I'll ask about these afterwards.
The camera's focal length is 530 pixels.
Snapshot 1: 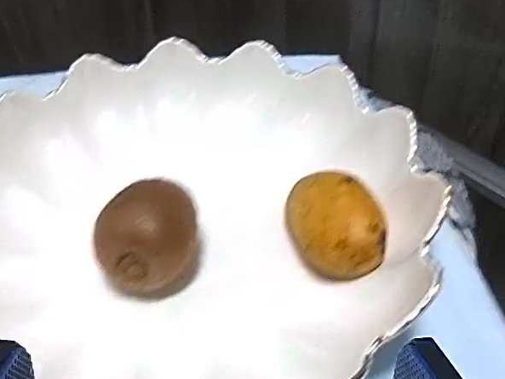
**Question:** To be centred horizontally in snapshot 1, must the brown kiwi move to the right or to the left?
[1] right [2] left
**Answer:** 1

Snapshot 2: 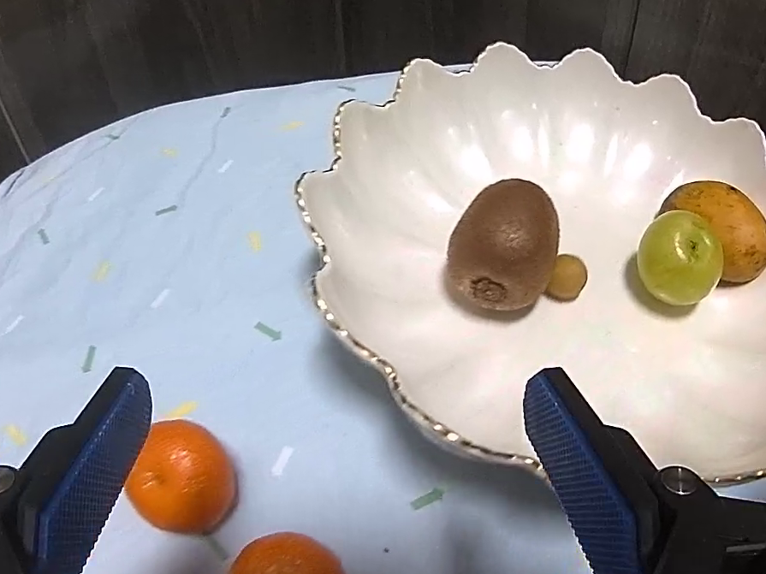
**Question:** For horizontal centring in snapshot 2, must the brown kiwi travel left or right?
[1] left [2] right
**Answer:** 1

